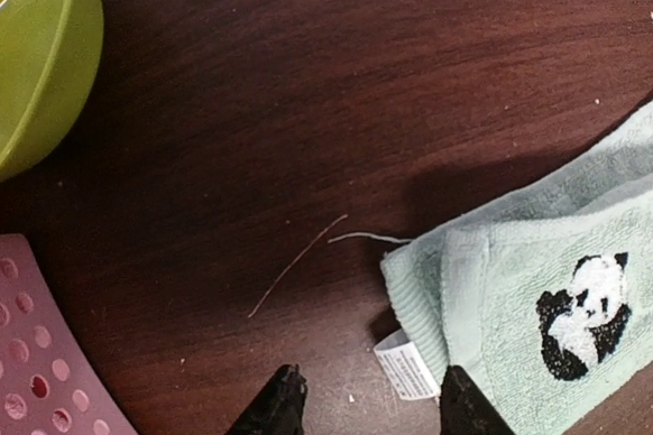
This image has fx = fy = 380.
Measured sideways from the fingers, the position of the towel at (487, 296) is 0.04 meters to the right.
The lateral and vertical move bringing the gripper in line with the green bowl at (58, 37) is 0.09 meters to the left and 0.09 meters up.
The forward offset of the towel at (487, 296) from the gripper's fingertips along the approach axis is 0.04 meters.
Along the gripper's pointing direction, the green bowl lies ahead of the fingertips by 0.02 meters.
